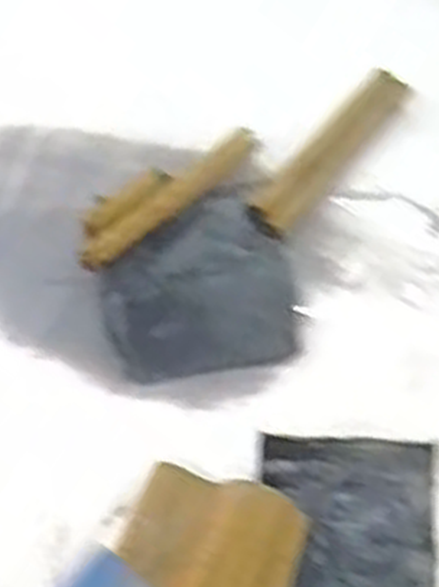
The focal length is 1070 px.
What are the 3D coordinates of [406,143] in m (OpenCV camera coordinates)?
(0.114, -0.090, 0.684)

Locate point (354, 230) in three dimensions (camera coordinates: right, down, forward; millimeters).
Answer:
(80, -36, 651)

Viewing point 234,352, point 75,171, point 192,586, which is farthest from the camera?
point 75,171

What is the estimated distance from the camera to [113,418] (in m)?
0.597

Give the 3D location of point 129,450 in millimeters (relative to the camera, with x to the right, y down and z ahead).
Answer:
(-50, 86, 584)

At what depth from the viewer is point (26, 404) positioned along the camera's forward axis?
0.605m

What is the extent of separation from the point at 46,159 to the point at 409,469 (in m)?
0.311

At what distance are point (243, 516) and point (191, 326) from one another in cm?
12.9

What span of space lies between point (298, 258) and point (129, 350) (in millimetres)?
113

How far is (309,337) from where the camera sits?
60.8 cm

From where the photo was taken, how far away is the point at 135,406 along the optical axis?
1.969ft

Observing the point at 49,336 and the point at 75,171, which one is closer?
the point at 49,336

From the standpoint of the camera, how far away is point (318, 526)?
553mm

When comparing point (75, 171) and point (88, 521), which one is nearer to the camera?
point (88, 521)

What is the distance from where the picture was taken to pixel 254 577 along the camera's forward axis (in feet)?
1.718

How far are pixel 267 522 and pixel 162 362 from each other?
0.122 metres

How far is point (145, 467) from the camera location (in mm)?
576

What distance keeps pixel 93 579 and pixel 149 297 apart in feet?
0.728

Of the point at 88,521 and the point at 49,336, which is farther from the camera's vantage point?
the point at 49,336

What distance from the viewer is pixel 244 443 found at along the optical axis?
57.9 cm

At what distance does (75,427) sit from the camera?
0.594m

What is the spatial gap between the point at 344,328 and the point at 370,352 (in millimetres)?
20

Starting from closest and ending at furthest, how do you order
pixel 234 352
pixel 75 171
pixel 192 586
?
1. pixel 192 586
2. pixel 234 352
3. pixel 75 171
